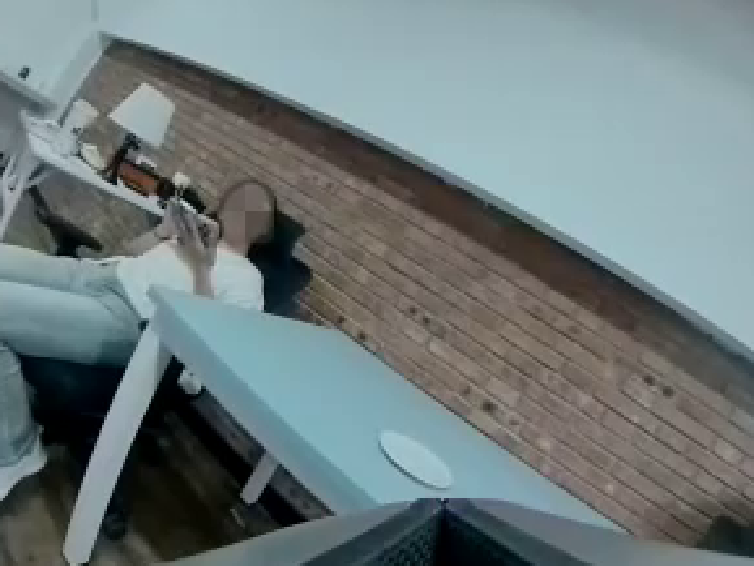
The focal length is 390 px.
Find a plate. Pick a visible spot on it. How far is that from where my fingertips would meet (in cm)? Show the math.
Where the fingertips would meet: pixel (456, 490), depth ≈ 11.0 cm
Plate: pixel (416, 457), depth ≈ 68.6 cm
Ahead = object depth - fingertip depth = 68.6 - 11.0 = 57.6 cm
Right of the fingertips ≈ -3.3 cm
Down from the fingertips ≈ 21.6 cm
Distance = √(ahead² + right² + down²) = √(57.6² + (-3.3)² + 21.6²) = 61.6 cm
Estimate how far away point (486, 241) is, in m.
1.353
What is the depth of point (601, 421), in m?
1.161
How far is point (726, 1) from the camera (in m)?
1.130
